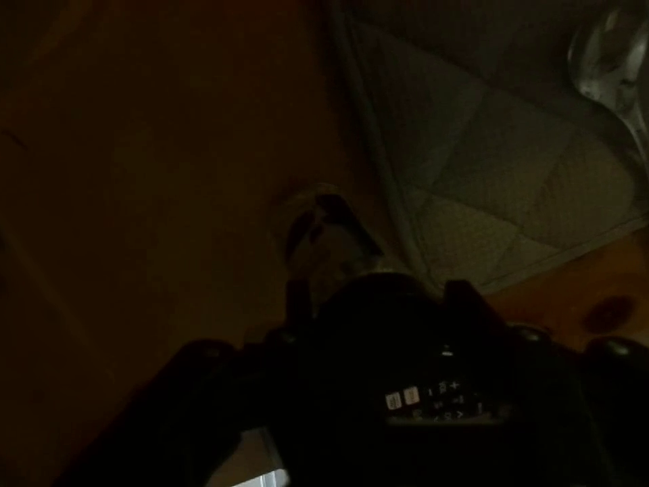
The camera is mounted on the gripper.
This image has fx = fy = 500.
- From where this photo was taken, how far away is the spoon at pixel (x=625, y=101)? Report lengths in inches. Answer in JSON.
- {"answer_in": 8.9}
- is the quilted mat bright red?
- no, it's greyish
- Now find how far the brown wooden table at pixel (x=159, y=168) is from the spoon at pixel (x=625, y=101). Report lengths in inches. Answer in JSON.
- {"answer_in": 8.1}
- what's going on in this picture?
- a dark gripper is over a small pale object with dark markings on a wooden table, next to a quilted mat with a shiny spoon on it.
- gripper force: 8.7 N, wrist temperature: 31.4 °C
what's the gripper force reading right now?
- the gripper force is 8.7 N.
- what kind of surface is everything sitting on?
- it's a brown wooden table, seen in dim light.
